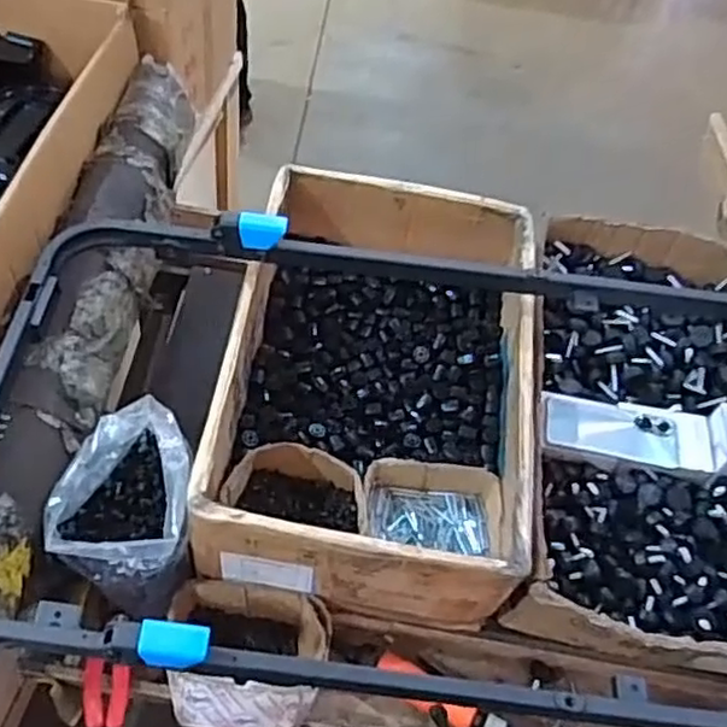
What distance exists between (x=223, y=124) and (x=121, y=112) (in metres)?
0.513

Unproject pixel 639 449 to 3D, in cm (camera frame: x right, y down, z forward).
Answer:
(34.7, 10.9, 102.7)

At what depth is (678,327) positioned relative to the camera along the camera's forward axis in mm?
1142

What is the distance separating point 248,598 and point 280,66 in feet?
7.026

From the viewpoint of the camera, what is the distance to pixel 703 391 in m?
1.084

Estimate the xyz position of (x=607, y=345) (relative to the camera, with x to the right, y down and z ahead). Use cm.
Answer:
(32.9, -2.4, 110.7)

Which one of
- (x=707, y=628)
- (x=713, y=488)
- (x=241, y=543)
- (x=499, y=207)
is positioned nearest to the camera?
(x=241, y=543)

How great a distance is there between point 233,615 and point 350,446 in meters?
0.244

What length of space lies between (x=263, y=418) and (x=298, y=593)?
0.740 feet

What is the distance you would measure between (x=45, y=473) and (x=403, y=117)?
202.7cm

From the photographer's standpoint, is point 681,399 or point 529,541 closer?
point 529,541

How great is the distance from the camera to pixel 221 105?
1.508 meters

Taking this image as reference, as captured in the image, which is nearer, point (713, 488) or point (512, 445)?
point (512, 445)

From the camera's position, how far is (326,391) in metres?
1.040

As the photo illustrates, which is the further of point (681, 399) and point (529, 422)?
point (681, 399)

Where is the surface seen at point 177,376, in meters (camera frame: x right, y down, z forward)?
(-0.268, 0.019, 1.124)

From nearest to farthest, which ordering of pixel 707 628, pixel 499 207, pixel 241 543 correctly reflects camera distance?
pixel 241 543 → pixel 707 628 → pixel 499 207

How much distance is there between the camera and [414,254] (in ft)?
3.691

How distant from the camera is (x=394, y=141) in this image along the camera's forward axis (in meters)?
2.458

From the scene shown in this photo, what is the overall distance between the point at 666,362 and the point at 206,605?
2.234 feet

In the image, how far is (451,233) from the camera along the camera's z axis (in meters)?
1.116

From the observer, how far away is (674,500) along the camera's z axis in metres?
0.971

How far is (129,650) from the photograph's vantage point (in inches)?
24.06
